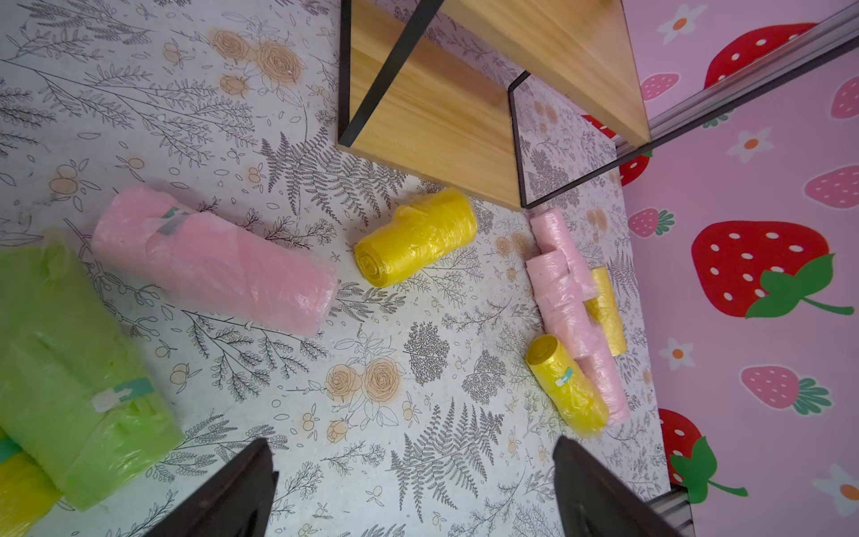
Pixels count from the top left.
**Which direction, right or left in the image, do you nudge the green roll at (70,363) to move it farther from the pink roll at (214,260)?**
left

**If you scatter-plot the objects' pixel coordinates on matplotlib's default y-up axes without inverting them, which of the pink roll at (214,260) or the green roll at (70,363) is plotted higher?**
the green roll

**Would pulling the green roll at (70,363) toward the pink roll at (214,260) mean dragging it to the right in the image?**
yes

